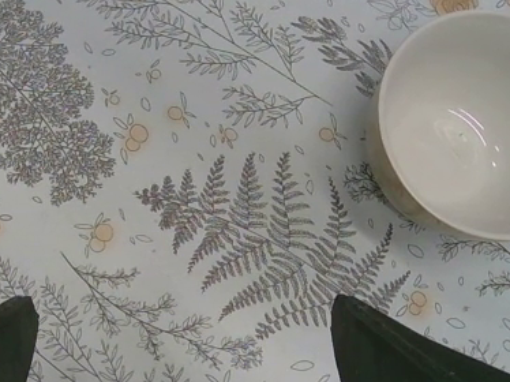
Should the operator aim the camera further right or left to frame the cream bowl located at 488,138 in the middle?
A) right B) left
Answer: A
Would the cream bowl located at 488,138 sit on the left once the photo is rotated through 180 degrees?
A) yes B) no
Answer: A
